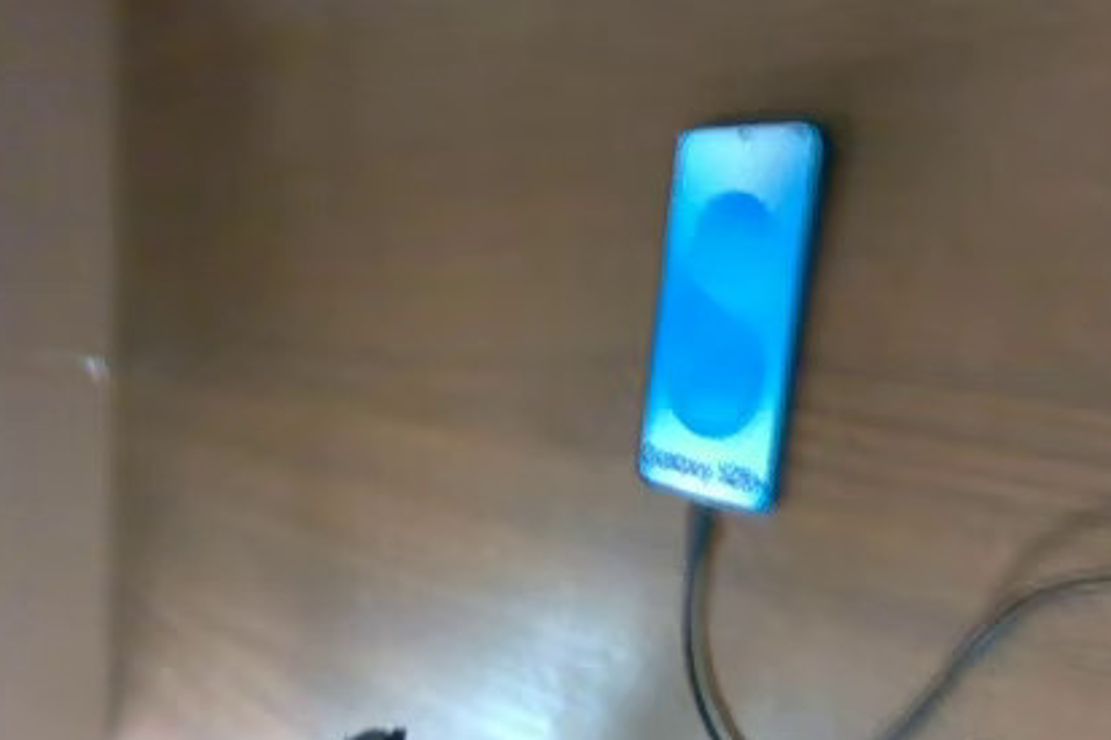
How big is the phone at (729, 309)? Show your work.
True span ≈ 15.9 cm
Edges: (705, 501), (754, 125)
Span in pixels = √((754 − 705)² + (501 − 125)²) = 379 px
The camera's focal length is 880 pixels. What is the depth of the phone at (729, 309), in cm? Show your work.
Distance = focal length × true span / span in pixels = 880 × 15.9 / 379 = 36.9 cm
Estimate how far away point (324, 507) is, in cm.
60.3
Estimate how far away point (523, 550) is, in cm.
47.0
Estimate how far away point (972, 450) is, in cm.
31.4
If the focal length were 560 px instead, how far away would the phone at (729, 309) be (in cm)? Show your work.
Distance = focal length × true span / span in pixels = 560 × 15.9 / 379 = 23.5 cm
